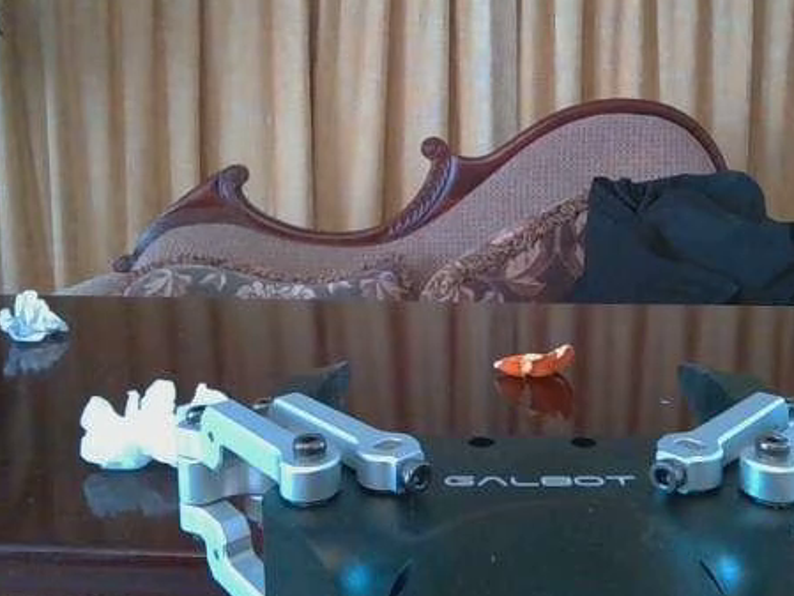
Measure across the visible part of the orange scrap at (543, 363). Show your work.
Real size ≈ 5.6 cm
Opposite edges: (499, 372), (573, 357)
Size in the image = √((573 − 499)² + (372 − 357)²) = 76 px
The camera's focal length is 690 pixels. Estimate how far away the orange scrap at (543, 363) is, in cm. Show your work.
Depth = focal length × real size ÷ size in the image = 690 × 5.6 ÷ 76 = 50.8 cm
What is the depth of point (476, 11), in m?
2.284
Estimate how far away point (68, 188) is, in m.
2.379
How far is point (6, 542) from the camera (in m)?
0.305
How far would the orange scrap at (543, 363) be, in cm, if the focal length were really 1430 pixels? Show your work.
Depth = focal length × real size ÷ size in the image = 1430 × 5.6 ÷ 76 = 105.4 cm
